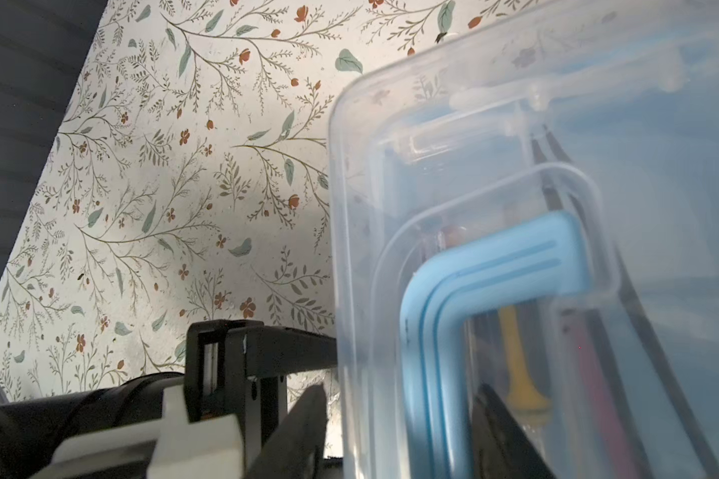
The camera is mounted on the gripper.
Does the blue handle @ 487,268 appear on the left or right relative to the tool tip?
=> To bring the tool in line with the blue handle @ 487,268, nudge it right.
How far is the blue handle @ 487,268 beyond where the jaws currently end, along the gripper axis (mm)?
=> Along the gripper's pointing direction, the blue handle @ 487,268 lies ahead of the fingertips by 14 millimeters.
